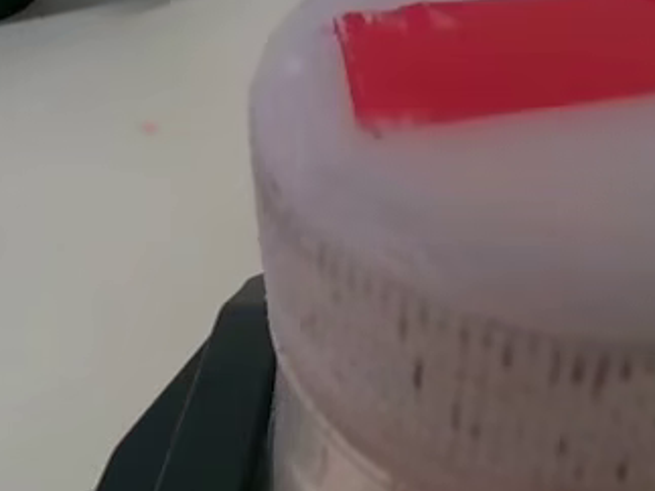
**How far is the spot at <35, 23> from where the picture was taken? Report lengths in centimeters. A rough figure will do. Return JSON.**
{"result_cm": 39}

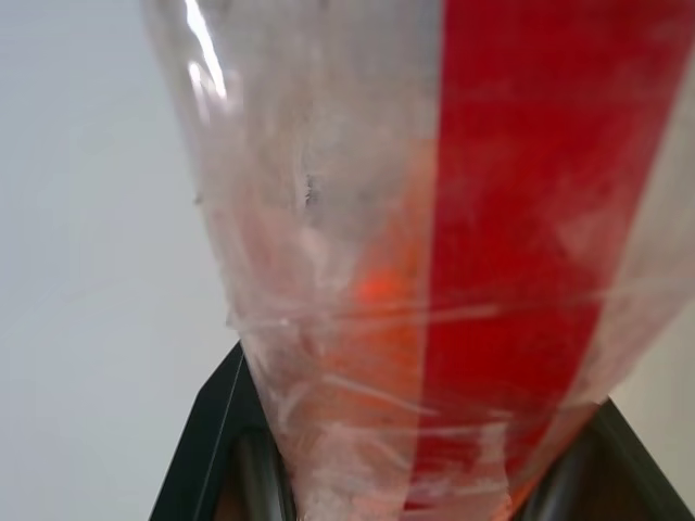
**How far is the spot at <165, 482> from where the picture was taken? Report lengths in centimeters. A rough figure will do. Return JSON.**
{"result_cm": 6}

